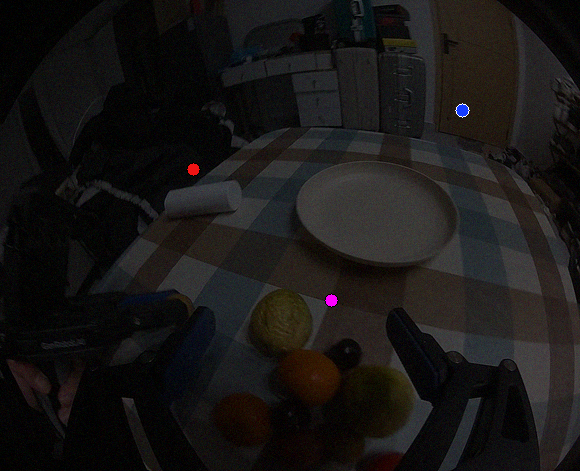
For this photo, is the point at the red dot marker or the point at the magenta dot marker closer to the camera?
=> The point at the magenta dot marker.
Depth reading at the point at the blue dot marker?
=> 143.5 centimeters.
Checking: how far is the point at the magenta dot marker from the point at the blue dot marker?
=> 247.6 centimeters.
